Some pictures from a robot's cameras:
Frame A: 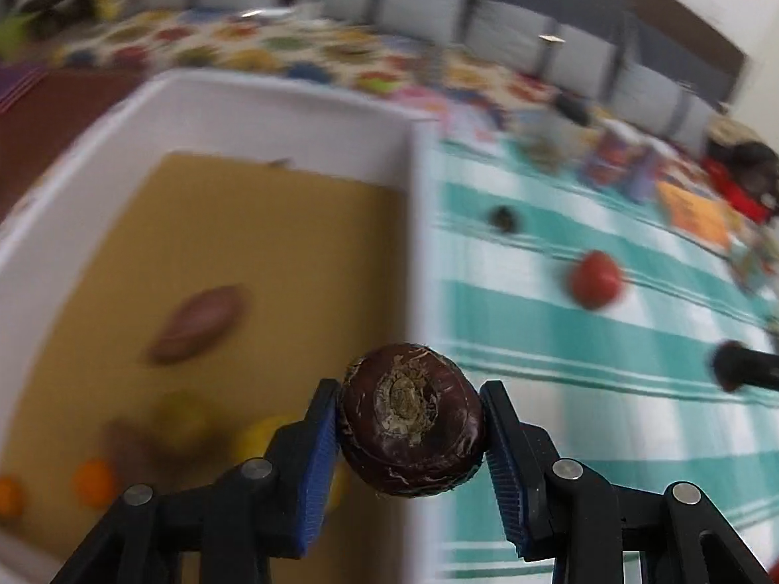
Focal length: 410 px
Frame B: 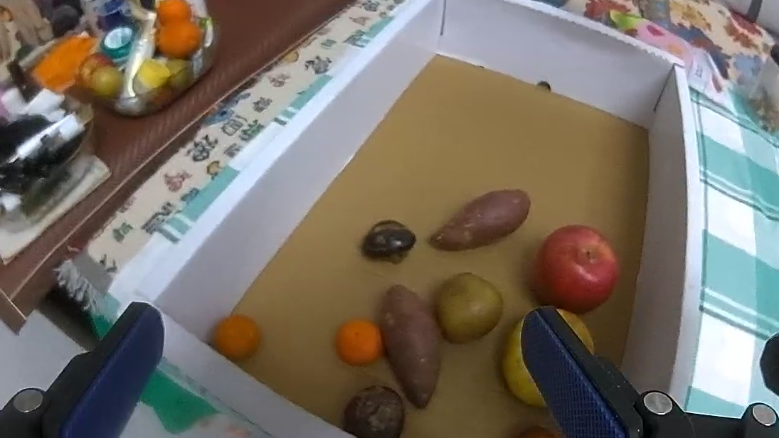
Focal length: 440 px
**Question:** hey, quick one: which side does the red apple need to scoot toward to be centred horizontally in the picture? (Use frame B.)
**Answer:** Left.

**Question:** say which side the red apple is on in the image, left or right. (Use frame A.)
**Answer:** Right.

